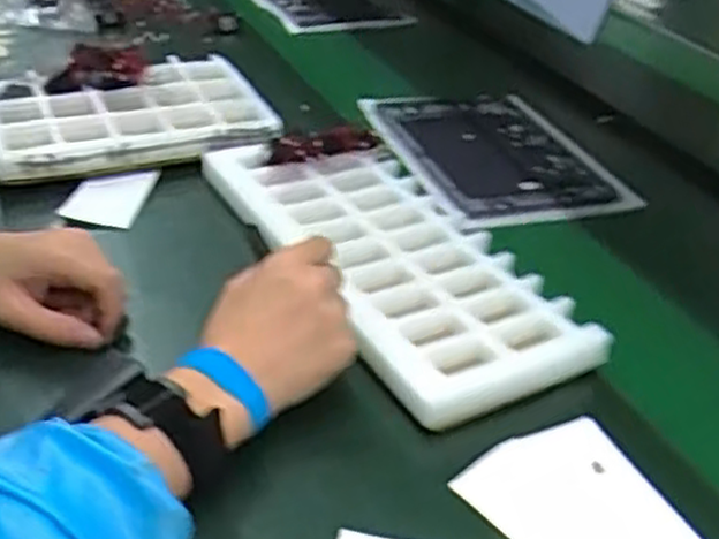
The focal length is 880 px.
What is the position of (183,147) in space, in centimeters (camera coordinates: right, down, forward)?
(-15.9, -11.0, 80.3)

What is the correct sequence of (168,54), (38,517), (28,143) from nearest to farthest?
(38,517) → (28,143) → (168,54)

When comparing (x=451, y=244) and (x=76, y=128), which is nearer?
(x=451, y=244)

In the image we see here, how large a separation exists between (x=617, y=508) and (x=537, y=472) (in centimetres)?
4.9

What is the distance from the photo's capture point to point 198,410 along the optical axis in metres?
0.480

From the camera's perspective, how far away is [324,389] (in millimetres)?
543

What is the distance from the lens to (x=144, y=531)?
0.429m

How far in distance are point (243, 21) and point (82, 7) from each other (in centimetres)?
22.4

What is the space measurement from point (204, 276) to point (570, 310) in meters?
0.286

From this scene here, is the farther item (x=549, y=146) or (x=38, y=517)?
(x=549, y=146)

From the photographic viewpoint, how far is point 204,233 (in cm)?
73.8

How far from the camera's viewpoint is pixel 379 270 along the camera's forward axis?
662mm

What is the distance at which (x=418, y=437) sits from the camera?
1.798 feet

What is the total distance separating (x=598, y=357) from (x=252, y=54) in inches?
25.66

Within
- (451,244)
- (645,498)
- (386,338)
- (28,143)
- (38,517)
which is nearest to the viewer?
(38,517)

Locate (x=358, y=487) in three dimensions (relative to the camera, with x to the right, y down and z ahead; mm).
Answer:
(0, 129, 517)

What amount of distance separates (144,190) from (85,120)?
104 mm

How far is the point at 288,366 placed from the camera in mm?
526

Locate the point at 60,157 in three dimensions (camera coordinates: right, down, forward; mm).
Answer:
(-256, -96, 766)

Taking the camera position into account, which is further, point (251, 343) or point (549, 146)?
point (549, 146)

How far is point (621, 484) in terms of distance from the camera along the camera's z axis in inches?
20.38

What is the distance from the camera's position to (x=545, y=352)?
58.2cm

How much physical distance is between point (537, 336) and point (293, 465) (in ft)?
0.631
